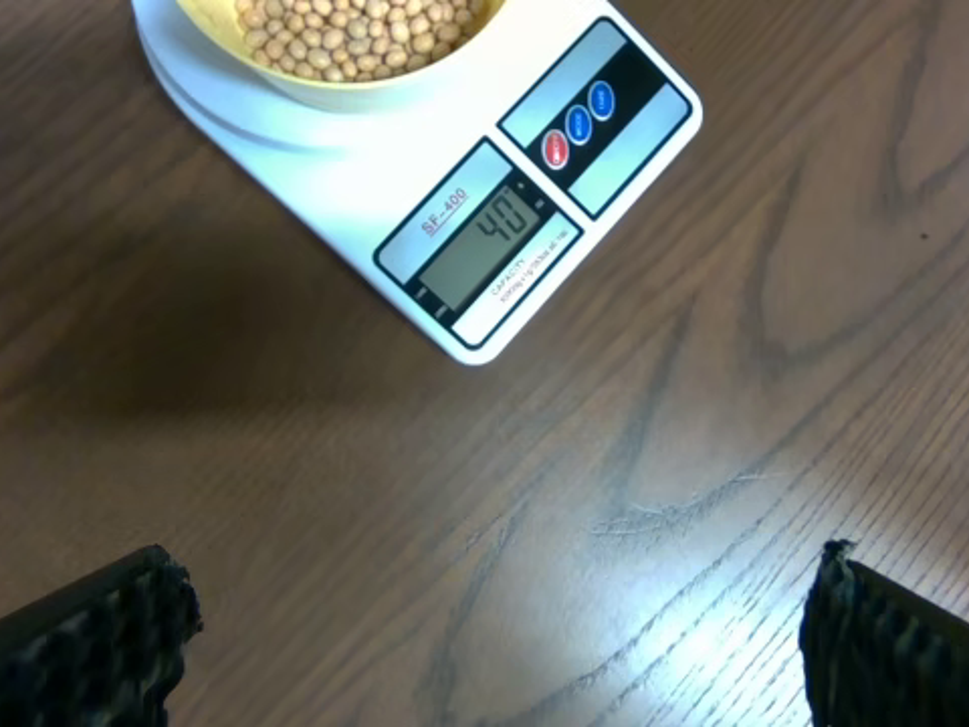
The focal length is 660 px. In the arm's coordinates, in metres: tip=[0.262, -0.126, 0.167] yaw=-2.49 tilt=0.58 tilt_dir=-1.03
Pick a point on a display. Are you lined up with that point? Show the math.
Display: pixel (501, 229)
Spot straight below the gripper: (470, 498)
Error right in the image ~ 0.010 m
Error up in the image ~ 0.107 m
Image right, in the arm's axes = (cos(yaw), sin(yaw)) = (cos(-2.49), sin(-2.49)) = (-0.795, -0.606)
Image up, in the arm's axes = (-sin(yaw), cos(yaw)) = (0.606, -0.795)
Move = error right * image right + error up * image up = 0.010 * (-0.795, -0.606) + 0.107 * (0.606, -0.795) = (0.057, -0.091) m
Target = tip + move = (0.262, -0.126) + (0.057, -0.091) = (0.319, -0.217) m
Length of the move = sqrt(0.057**2 + (-0.091)**2) = 0.107 m
Lined up (within 0.02 m)? 0.107 >= 0.02, so no
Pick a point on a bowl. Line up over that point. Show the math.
Bowl: pixel (388, 93)
Spot straight below the gripper: (470, 498)
Error right in the image ~ -0.032 m
Error up in the image ~ 0.143 m
Image right, in the arm's axes = (cos(yaw), sin(yaw)) = (cos(-2.49), sin(-2.49)) = (-0.795, -0.606)
Image up, in the arm's axes = (-sin(yaw), cos(yaw)) = (0.606, -0.795)
Move = error right * image right + error up * image up = -0.032 * (-0.795, -0.606) + 0.143 * (0.606, -0.795) = (0.112, -0.094) m
Target = tip + move = (0.262, -0.126) + (0.112, -0.094) = (0.374, -0.220) m
Length of the move = sqrt(0.112**2 + (-0.094)**2) = 0.146 m
Already lined up (within 0.02 m)? 0.146 >= 0.02, so no
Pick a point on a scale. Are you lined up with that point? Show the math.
Scale: pixel (465, 190)
Spot straight below the gripper: (470, 498)
Error right in the image ~ -0.004 m
Error up in the image ~ 0.121 m
Image right, in the arm's axes = (cos(yaw), sin(yaw)) = (cos(-2.49), sin(-2.49)) = (-0.795, -0.606)
Image up, in the arm's axes = (-sin(yaw), cos(yaw)) = (0.606, -0.795)
Move = error right * image right + error up * image up = -0.004 * (-0.795, -0.606) + 0.121 * (0.606, -0.795) = (0.077, -0.094) m
Target = tip + move = (0.262, -0.126) + (0.077, -0.094) = (0.339, -0.220) m
Length of the move = sqrt(0.077**2 + (-0.094)**2) = 0.122 m
Lined up (within 0.02 m)? 0.122 >= 0.02, so no
